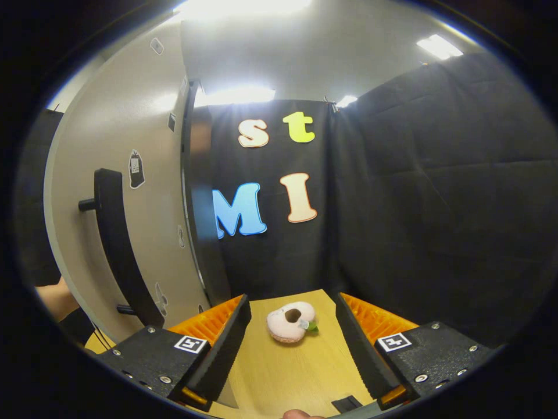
proximity winner the surface at 177,256 vs the surface at 414,181: The surface at 177,256.
range to the surface at 400,121: 68 cm.
the surface at 398,215 distance to camera: 73 cm.
the surface at 353,137 z-depth: 101 cm.
